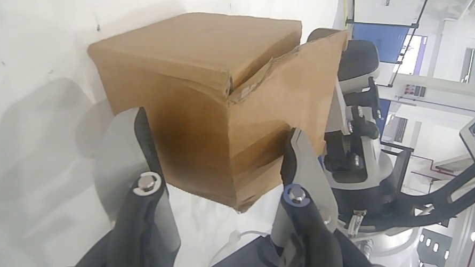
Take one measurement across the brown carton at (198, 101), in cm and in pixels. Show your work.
Physical size ≈ 12.8 cm
Edges: (101, 80), (324, 128)
Apparent size = √((324 − 101)² + (128 − 80)²) = 228 px
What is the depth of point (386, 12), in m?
4.165
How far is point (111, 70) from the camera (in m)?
0.120
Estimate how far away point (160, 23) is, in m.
0.148
